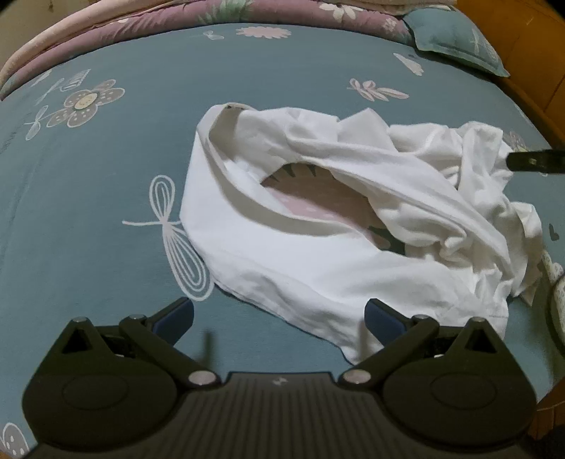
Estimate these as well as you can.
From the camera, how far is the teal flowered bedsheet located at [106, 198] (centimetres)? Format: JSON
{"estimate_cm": 23.7}
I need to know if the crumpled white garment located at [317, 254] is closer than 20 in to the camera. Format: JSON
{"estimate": true}
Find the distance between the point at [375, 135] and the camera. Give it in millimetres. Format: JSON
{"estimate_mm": 191}
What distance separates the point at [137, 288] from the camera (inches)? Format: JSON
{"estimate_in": 7.6}
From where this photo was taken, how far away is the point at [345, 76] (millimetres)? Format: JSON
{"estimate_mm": 409}
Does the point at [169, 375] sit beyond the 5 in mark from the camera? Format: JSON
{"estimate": false}
